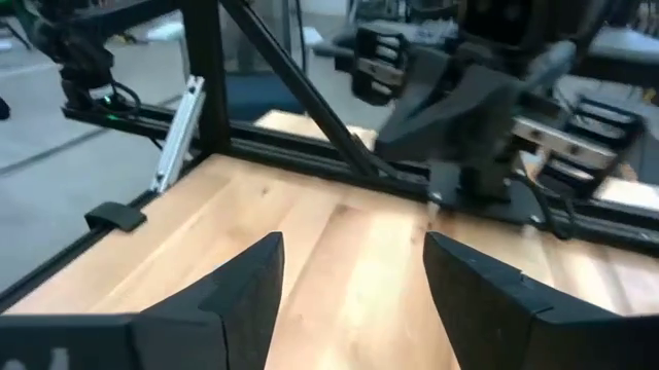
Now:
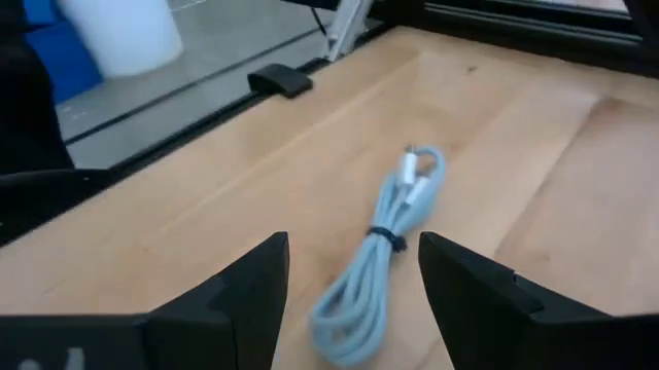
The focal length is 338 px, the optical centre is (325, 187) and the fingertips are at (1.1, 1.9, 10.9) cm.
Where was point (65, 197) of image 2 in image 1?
out of view
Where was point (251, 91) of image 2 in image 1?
[90, 230]
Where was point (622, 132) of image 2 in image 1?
[345, 229]
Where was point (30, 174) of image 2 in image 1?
out of view
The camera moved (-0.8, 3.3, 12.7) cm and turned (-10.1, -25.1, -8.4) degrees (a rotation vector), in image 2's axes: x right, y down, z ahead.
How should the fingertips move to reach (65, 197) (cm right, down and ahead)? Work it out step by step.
Match in image 1: out of view, so can't triangulate
Depth by eye ≈ 19.9 cm
Right of the camera ≈ -15.5 cm
Down from the camera ≈ 0.6 cm
From the fingertips = (right, down, depth) - fingertips = (-15.5, 0.6, 19.9) - (1.1, 1.9, 10.9) = (-16.6, -1.3, 9.0) cm
Between the fingers? no
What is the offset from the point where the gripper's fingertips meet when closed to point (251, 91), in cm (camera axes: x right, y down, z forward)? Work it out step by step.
Match in image 1: (90, 230)
Lens distortion: small
Without the rotation = (90, 230) rotated by (10.1, 25.1, 8.4) degrees = (268, 148)
Parallax in y = 148 - 91 = 57 px
Pixels from centre = 148 - 187 = -39 px
Depth = (focal length * move down - pixels from centre * move ahead) / parallax = (338 * 3.3 - (-39) * 12.7) / 57 = (1115.4 - (-495.3)) / 57 = 1610.7 / 57 = 28.3 cm
Right of the camera = (x - centre x) * depth / focal length = (251 - 325) * 28.3 / 338 = -6.2 cm
Down from the camera = (y - centre y) * depth / focal length = (91 - 187) * 28.3 / 338 = -8.0 cm
From the fingertips = (right, down, depth) - fingertips = (-6.2, -8.0, 28.3) - (1.1, 1.9, 10.9) = (-7.3, -9.9, 17.4) cm
Between the fingers? no
